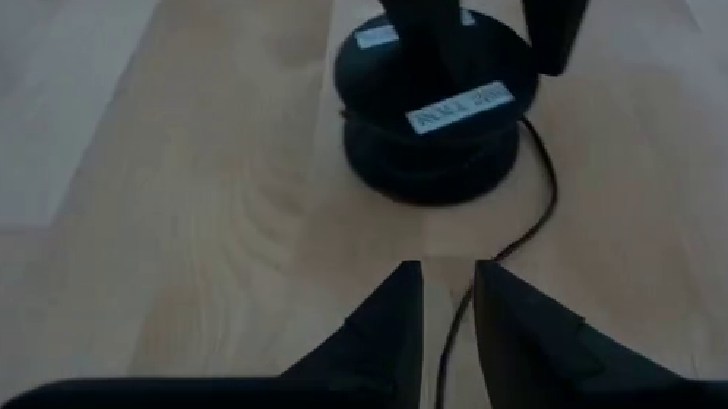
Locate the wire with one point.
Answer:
(531,232)

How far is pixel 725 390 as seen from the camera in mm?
33

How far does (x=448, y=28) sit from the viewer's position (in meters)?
0.139

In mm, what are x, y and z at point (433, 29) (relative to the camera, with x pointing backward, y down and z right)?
(-137, -51, 20)

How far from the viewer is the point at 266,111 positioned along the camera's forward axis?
196 mm

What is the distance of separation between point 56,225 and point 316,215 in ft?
0.297

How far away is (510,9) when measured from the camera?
0.223m

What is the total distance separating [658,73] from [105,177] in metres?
0.227

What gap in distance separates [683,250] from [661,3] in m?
0.139

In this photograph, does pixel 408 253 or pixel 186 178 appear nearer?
pixel 408 253

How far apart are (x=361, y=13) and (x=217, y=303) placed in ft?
0.492

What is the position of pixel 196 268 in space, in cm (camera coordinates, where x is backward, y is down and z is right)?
(-16.0, 2.1, -5.4)

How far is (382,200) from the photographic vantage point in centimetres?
16.9

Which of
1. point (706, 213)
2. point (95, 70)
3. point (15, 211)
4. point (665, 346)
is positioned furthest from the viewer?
point (95, 70)

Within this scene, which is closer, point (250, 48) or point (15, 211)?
point (15, 211)

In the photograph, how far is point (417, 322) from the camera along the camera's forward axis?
3.00 inches

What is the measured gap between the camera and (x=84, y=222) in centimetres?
17.3

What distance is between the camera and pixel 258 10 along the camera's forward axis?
0.763 feet
